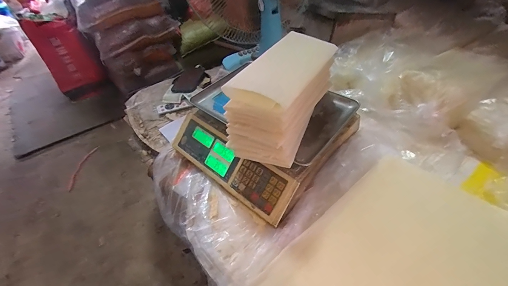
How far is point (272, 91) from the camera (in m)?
0.436
